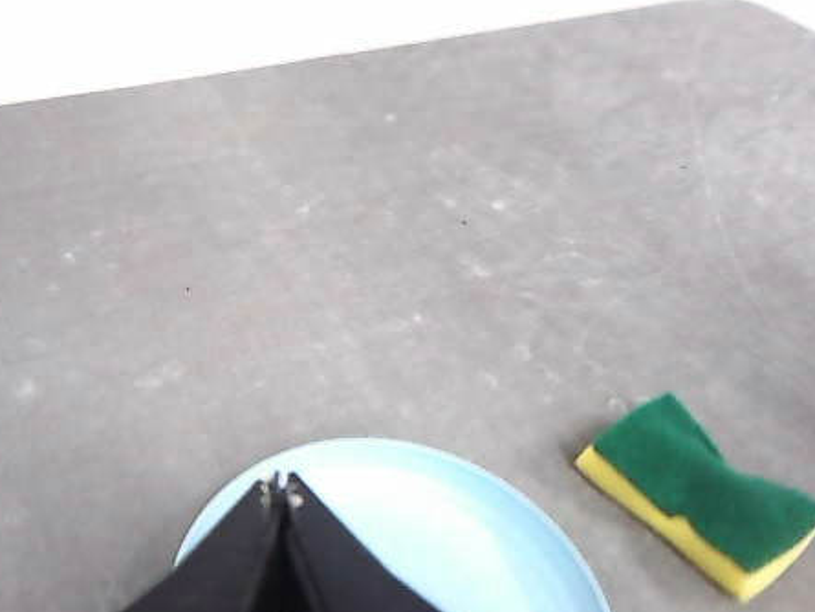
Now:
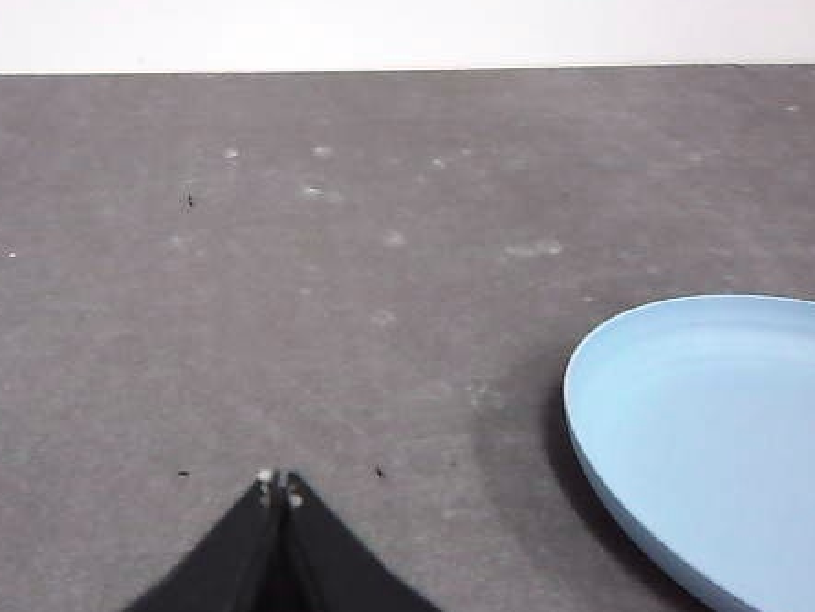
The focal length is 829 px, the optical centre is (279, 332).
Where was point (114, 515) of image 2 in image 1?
out of view
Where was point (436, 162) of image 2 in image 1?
[67, 256]
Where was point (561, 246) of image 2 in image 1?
[183, 366]
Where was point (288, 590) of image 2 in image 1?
on the gripper
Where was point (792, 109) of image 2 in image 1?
[389, 119]
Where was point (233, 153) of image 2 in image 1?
out of view
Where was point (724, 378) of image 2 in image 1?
hidden
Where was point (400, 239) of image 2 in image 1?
[31, 388]
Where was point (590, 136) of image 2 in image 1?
[213, 191]
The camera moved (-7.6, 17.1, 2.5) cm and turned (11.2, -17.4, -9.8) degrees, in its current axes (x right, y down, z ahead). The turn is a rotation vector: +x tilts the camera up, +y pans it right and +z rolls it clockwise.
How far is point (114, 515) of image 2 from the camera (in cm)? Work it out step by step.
In image 1: out of view, so can't triangulate
Depth by eye ≈ 28.9 cm
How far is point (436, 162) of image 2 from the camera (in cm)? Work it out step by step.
In image 1: (67, 256)
Lens distortion: small
With the camera's turn undone = (67, 256) rotated by (-11.2, 17.4, 9.8) degrees = (325, 406)
Shift in y = 406 - 162 = 244 px
Pixels from centre = 406 - 332 = 74 px
Depth = (focal length × move down - pixels from centre × move ahead) / shift = (829 × 17.1 - 74 × 2.5) / 244 = (14175.9 - 185) / 244 = 13990.9 / 244 = 57.3 cm
